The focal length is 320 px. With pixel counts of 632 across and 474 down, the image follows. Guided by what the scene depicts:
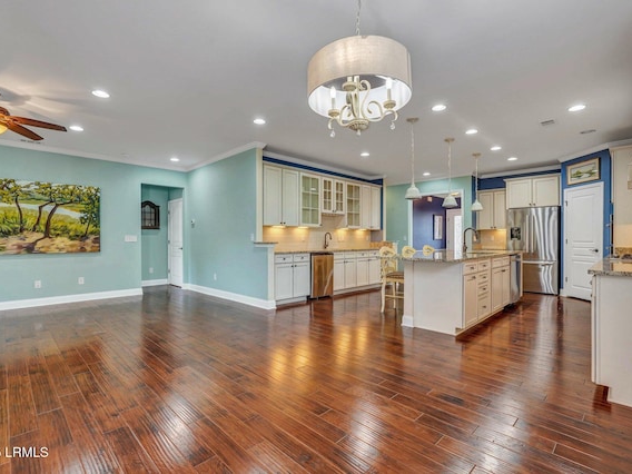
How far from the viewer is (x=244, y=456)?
5.53 ft

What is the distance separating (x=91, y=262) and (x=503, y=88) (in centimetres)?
684

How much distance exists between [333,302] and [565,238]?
4545mm

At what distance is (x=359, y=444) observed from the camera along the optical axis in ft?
5.84

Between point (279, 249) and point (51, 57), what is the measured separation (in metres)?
4.28

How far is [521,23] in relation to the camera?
2.27 meters

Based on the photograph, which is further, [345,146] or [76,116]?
[345,146]

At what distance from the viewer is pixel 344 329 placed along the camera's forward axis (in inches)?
157

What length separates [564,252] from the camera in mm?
6110

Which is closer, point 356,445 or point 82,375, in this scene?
point 356,445

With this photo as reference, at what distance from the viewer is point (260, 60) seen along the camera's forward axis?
274 cm

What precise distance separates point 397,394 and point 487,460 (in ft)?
2.45

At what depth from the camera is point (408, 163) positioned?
654 centimetres

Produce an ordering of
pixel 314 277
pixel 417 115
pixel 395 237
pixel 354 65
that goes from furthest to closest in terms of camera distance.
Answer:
pixel 395 237, pixel 314 277, pixel 417 115, pixel 354 65

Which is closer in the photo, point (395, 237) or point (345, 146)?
point (345, 146)

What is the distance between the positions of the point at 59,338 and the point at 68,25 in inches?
125

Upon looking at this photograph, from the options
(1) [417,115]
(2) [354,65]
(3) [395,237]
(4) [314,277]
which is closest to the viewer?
(2) [354,65]

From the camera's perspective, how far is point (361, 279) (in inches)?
269

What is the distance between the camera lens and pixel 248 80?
3100 mm

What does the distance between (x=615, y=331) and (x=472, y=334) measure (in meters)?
1.63

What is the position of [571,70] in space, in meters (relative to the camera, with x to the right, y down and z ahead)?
(2.31, -1.50, 2.91)

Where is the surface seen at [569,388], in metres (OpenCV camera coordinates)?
(1.90, 1.14, 2.42)

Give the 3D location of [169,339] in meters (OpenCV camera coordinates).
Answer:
(-1.63, 1.15, 3.59)
